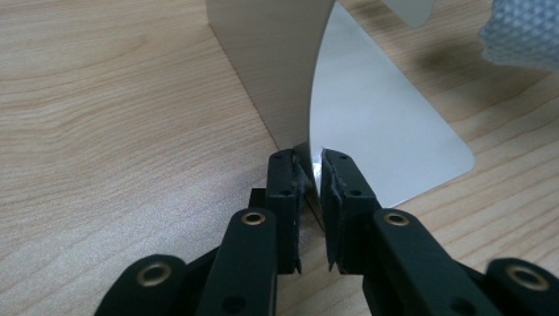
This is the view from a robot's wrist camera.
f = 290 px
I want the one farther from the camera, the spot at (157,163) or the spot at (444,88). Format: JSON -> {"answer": "spot at (444,88)"}
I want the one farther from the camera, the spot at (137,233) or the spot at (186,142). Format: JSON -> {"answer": "spot at (186,142)"}
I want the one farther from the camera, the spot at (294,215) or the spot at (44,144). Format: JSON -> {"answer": "spot at (44,144)"}
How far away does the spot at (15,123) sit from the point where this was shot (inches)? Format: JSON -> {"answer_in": 4.6}
